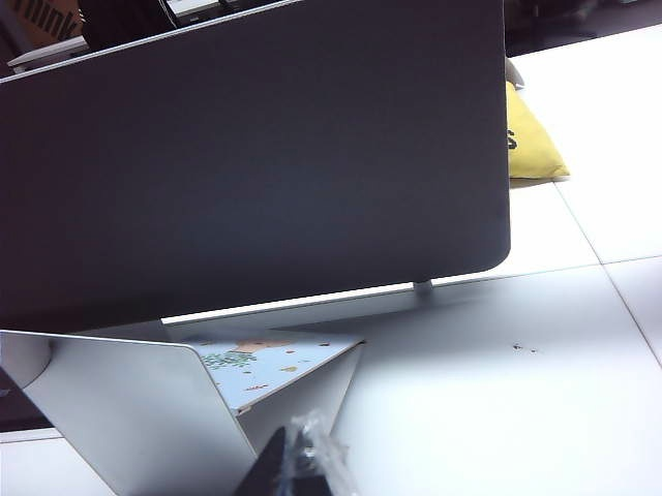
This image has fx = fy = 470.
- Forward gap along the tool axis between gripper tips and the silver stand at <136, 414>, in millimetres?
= 162
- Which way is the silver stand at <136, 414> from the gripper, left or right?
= left
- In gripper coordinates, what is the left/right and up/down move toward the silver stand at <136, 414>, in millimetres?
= 139 left; 199 down
